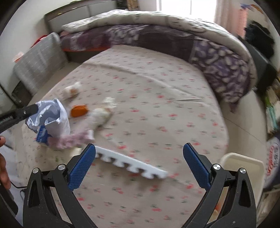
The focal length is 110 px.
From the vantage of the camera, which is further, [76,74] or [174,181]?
[76,74]

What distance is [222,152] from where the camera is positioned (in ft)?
0.575

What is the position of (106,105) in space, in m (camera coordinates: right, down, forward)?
(-0.076, -0.022, 0.235)

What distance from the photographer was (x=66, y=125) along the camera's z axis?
0.569 ft

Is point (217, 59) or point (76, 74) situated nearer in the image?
point (217, 59)

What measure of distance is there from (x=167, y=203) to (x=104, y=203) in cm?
11.7

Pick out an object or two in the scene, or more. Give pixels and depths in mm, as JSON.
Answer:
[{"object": "white foam strip", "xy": [131, 161], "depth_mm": 178}, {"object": "bed", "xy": [157, 84], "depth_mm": 285}]

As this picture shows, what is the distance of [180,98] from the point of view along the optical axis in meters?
0.259

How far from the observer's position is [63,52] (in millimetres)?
903

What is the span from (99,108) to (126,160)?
12.7 centimetres

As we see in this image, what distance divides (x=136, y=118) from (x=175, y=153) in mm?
111

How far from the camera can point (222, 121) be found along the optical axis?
22.1 centimetres

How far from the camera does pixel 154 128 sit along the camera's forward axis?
0.730 feet

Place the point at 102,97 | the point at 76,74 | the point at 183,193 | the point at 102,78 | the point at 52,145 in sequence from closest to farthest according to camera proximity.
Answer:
the point at 183,193
the point at 52,145
the point at 102,97
the point at 102,78
the point at 76,74

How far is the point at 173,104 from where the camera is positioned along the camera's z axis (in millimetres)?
252

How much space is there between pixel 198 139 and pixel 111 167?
183 mm

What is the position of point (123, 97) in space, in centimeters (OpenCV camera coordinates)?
(-4.4, -4.5, 27.5)

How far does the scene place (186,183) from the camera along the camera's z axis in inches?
6.15
